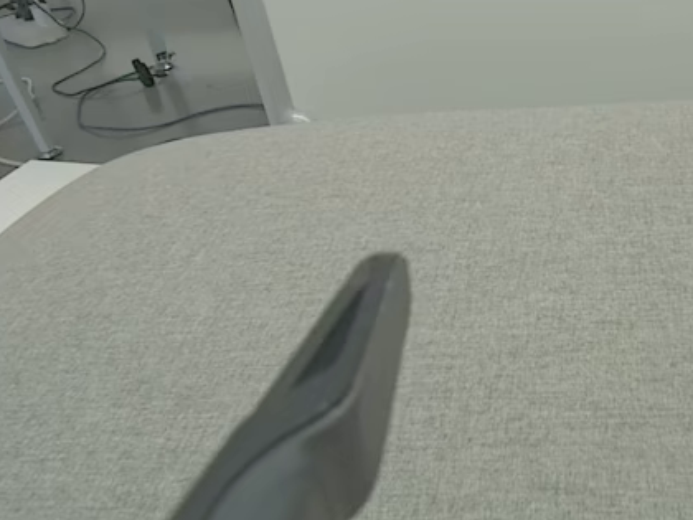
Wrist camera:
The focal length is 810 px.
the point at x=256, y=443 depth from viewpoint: 7.9 cm
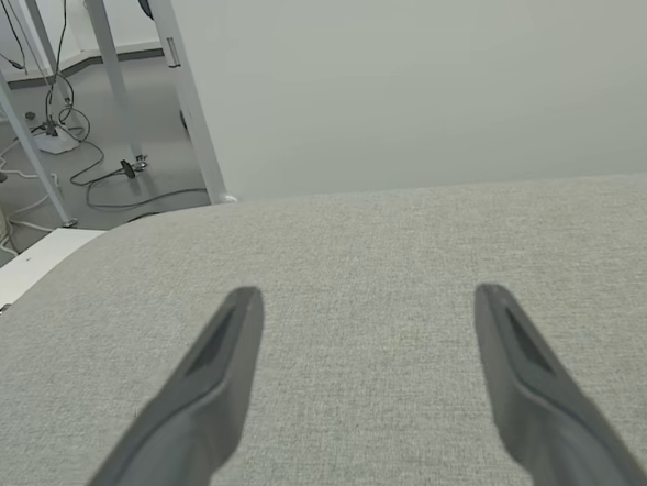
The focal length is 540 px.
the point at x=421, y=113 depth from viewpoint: 64.7 cm
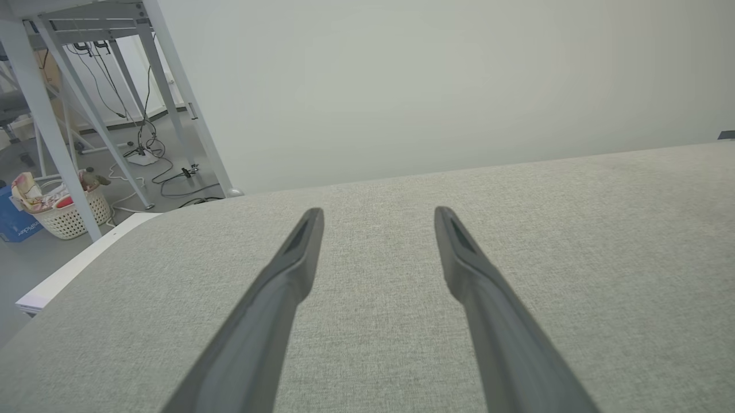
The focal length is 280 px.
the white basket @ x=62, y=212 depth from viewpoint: 104.2 cm
